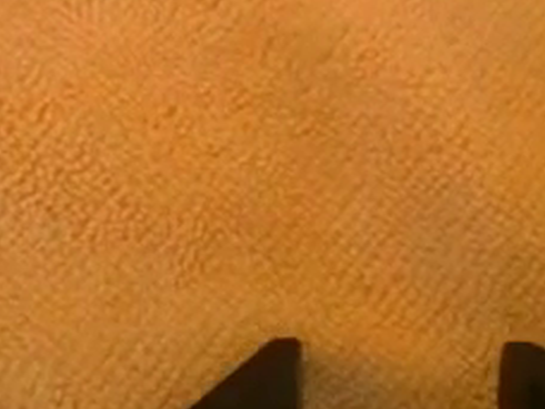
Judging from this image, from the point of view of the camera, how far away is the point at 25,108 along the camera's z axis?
0.129 meters

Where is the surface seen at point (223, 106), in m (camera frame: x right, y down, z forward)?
(-0.008, -0.016, 0.127)

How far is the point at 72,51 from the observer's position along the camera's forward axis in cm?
13.2

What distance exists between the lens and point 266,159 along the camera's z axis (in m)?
0.124

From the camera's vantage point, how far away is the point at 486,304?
11.6 centimetres

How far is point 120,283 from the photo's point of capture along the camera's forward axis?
121 millimetres

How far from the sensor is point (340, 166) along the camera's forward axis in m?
0.123

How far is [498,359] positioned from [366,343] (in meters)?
0.020

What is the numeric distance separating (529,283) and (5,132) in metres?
0.086

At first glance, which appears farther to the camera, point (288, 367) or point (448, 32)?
point (448, 32)

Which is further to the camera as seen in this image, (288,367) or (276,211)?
(276,211)

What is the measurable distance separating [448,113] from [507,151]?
0.011m

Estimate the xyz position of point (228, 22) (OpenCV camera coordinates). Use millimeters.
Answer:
(-7, -30, 131)

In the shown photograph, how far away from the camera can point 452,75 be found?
4.95 inches

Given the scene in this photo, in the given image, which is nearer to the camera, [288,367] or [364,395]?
[288,367]

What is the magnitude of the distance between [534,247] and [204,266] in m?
0.051

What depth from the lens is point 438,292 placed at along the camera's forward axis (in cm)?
11.7

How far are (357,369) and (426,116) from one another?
0.138ft

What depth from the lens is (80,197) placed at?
0.125 meters

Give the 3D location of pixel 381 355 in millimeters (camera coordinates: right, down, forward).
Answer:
(17, 23, 115)
